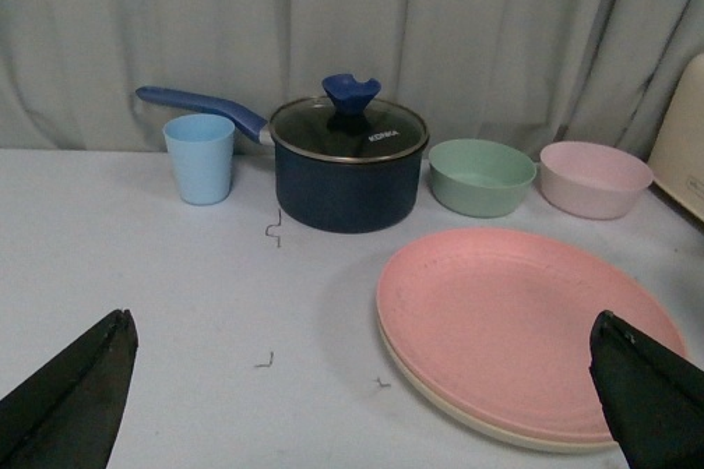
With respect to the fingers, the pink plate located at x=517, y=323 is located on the right.
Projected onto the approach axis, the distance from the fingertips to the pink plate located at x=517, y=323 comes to 10.5 inches.
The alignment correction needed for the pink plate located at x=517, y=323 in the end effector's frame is 6.7 inches to the right and 9.8 inches down.
